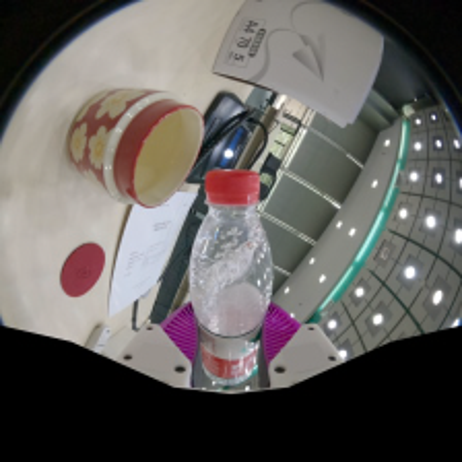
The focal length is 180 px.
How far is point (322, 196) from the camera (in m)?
4.31
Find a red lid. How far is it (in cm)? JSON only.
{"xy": [234, 184], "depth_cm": 8.5}
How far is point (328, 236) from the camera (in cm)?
418.0
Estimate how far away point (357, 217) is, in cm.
314.5
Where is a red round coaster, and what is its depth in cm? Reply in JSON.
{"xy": [83, 269], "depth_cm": 17.1}
